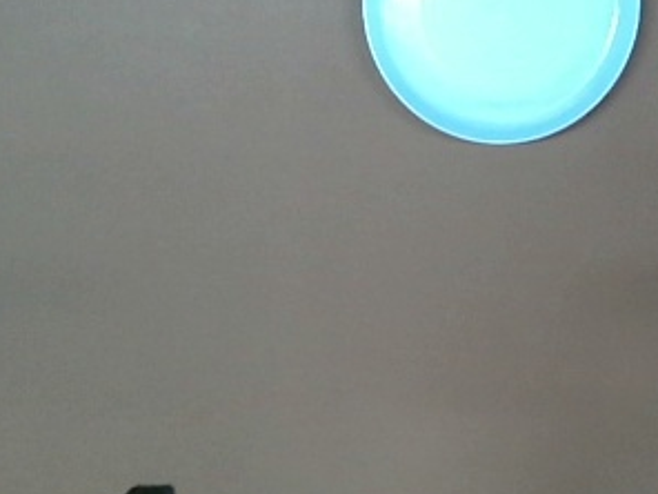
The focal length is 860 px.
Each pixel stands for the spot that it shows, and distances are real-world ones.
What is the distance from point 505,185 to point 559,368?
0.463 ft

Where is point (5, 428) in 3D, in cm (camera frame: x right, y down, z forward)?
(-24.9, 14.2, 73.9)

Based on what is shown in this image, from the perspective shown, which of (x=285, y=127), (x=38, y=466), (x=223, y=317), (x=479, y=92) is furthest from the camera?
(x=38, y=466)

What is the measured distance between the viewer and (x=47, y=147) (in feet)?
2.21

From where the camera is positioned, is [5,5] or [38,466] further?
[38,466]

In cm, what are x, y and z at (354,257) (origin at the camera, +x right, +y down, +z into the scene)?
(2.1, 0.7, 63.6)

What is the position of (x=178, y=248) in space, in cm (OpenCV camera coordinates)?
(-10.7, 0.0, 66.8)

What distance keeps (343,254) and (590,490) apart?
0.843 ft

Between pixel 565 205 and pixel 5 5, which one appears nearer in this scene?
pixel 565 205

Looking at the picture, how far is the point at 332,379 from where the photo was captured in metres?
0.66

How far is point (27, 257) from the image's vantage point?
0.70 meters

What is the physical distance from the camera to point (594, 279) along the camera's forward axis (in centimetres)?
59.6

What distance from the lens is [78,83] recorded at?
2.155ft

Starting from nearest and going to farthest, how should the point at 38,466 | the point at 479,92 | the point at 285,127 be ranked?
1. the point at 479,92
2. the point at 285,127
3. the point at 38,466

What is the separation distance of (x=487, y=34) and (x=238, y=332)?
0.945 ft

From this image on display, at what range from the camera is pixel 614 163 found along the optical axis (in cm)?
57.5

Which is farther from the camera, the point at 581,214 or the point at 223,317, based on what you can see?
the point at 223,317

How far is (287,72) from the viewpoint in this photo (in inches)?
24.29

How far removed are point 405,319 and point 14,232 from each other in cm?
30.2

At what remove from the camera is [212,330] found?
67.7 centimetres

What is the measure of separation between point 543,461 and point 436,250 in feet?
0.59

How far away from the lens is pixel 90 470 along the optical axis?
0.73 meters

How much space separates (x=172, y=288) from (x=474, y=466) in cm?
26.4
